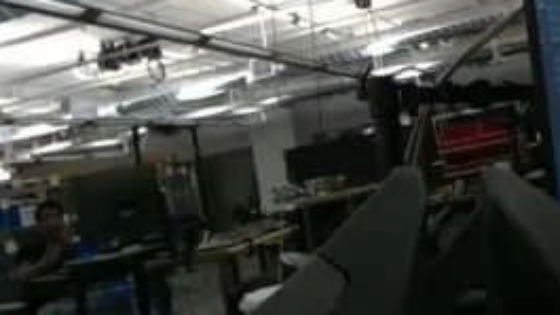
Question: Under 9.5 meters from the camera, the spot at (75, 256)?
Answer: yep

Question: Under 0.12 meters from the camera, the spot at (385, 307)?
Answer: yep

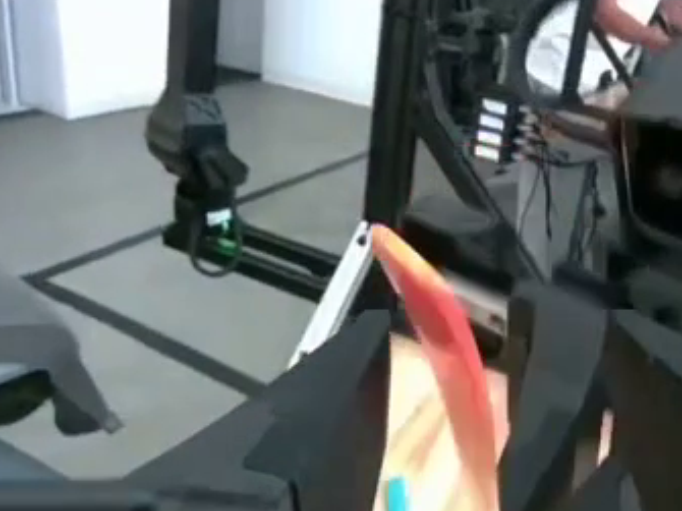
Question: Under 5 meters from the camera, the spot at (326, 172)?
Answer: yep

Question: Under 0.3 meters from the camera, the spot at (418, 41)?
Answer: nope

